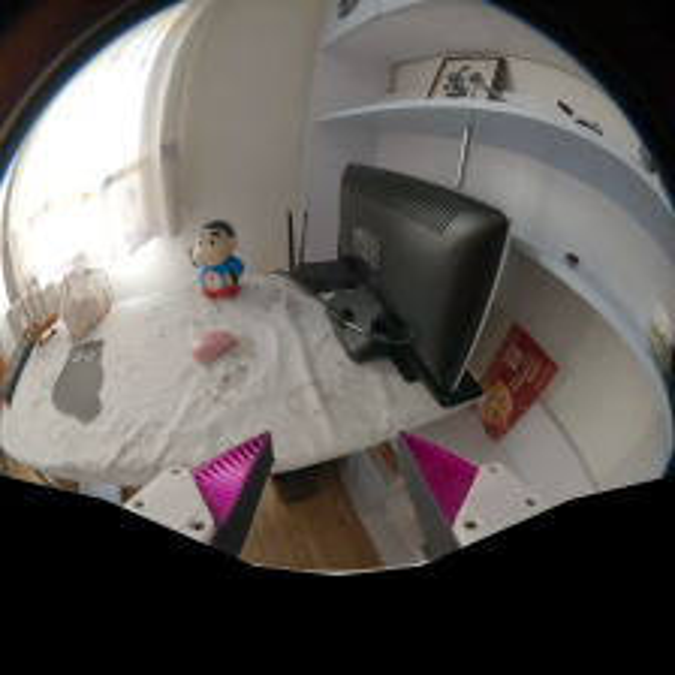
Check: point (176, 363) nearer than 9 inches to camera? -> No
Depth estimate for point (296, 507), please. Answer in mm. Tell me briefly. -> Looking through the camera, point (296, 507) is about 1044 millimetres away.
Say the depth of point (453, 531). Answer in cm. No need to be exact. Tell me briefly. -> The z-distance from the camera to point (453, 531) is 6 centimetres.
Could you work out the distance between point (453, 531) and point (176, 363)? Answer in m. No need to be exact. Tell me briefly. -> From point (453, 531) to point (176, 363) it is 0.60 metres.
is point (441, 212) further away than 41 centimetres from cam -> No
